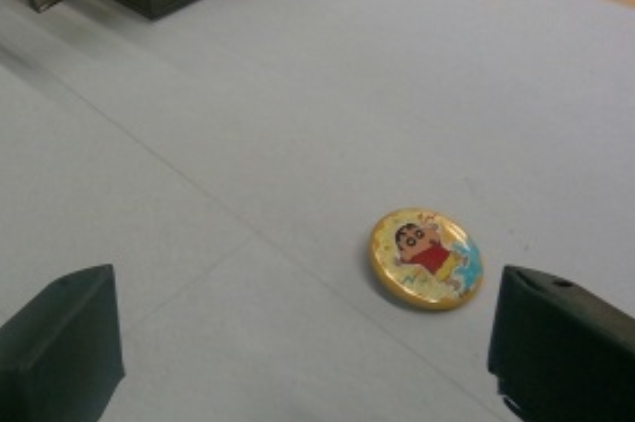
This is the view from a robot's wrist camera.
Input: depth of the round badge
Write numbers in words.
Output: Nineteen centimetres
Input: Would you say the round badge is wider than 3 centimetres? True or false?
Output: True
